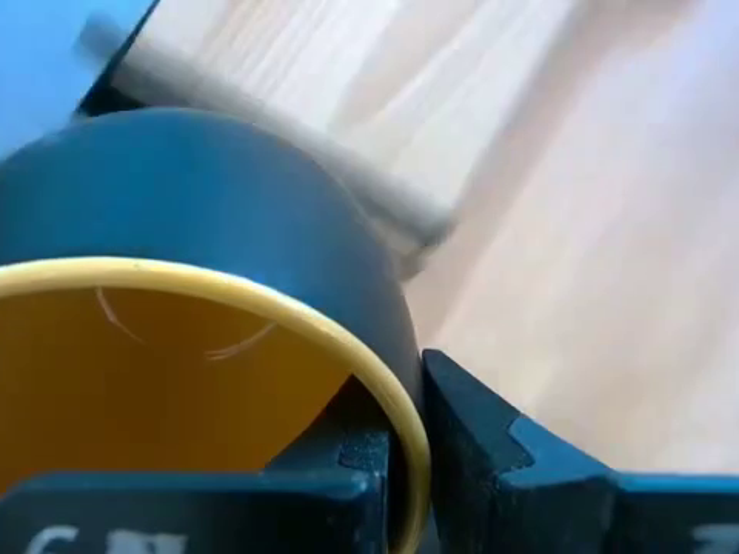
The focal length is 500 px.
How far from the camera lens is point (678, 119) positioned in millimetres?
415

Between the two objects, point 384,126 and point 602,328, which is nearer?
point 384,126

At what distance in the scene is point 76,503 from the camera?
0.112ft

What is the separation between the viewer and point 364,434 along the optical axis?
67mm

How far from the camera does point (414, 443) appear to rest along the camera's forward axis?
76 millimetres

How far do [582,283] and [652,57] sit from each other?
0.201m

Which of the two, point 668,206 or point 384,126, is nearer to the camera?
point 384,126

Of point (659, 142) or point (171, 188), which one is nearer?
point (171, 188)

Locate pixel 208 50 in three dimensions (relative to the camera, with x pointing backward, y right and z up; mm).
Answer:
(-275, -90, 126)

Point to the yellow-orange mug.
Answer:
[151, 383]

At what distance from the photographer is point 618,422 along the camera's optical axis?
389 millimetres

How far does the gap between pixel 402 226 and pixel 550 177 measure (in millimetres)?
207

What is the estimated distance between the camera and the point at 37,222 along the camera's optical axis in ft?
0.220

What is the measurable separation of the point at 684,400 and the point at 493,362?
0.149 m

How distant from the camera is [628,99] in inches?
16.45

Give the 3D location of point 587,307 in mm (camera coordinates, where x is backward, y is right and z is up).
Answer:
(-400, 173, -24)

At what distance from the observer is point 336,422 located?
7.1cm
